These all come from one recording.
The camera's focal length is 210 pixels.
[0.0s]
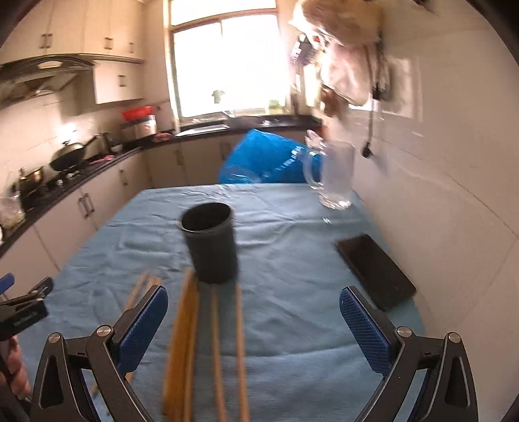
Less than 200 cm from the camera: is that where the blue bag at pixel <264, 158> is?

yes

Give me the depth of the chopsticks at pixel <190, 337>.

21.3 cm

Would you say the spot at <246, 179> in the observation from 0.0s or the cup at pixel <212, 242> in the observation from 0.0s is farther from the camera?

the spot at <246, 179> in the observation from 0.0s

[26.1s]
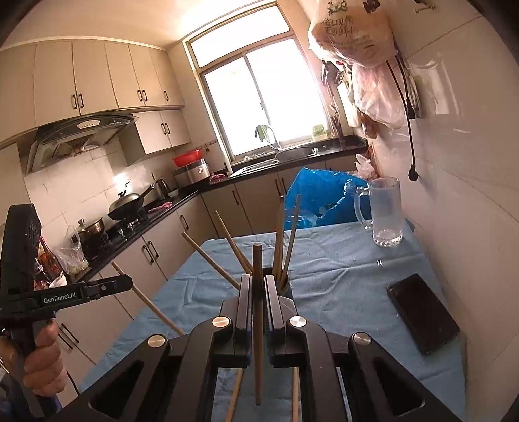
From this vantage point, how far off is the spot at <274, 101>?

190.9 cm

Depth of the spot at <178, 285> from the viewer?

54.3 cm

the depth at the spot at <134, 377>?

4.4 cm

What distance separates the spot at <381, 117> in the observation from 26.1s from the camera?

53.2 cm

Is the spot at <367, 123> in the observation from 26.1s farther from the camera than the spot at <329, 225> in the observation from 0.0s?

yes

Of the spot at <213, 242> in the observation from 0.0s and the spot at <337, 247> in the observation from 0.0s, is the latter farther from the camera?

yes

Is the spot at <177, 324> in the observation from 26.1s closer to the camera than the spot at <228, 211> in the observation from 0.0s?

no

